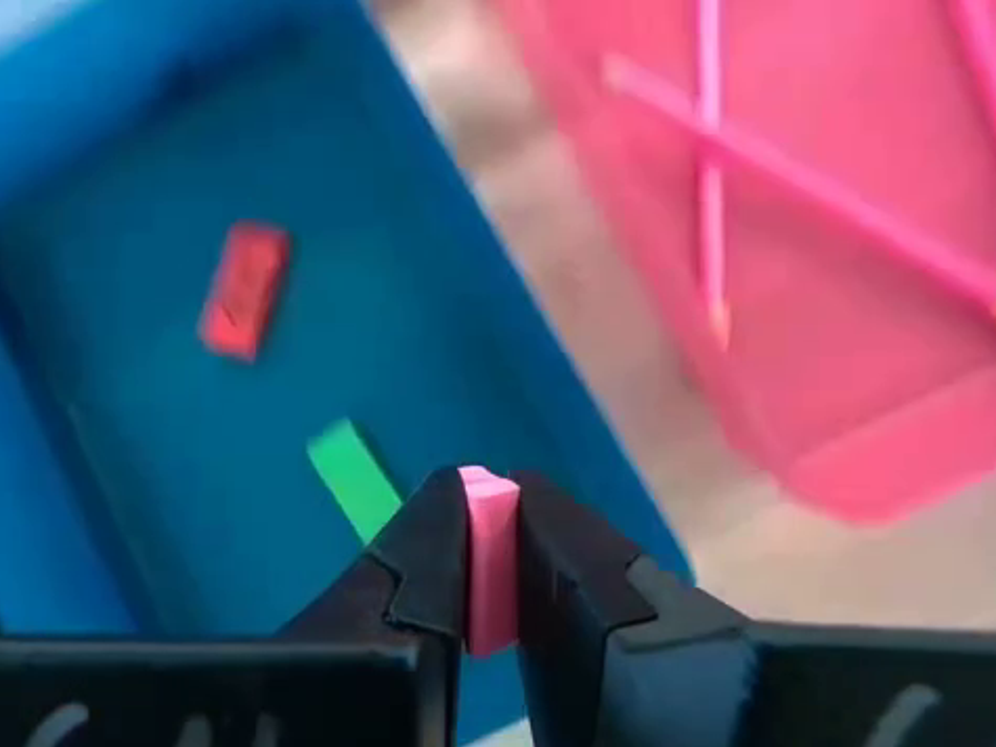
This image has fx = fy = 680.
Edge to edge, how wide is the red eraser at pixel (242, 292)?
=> ~1.0 inches
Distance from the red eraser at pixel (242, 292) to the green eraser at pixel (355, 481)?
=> ~3.3 inches
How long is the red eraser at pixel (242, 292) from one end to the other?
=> ~2.1 inches
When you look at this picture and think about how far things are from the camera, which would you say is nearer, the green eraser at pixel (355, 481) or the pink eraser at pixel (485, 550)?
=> the pink eraser
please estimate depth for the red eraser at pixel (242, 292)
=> ~10.2 inches
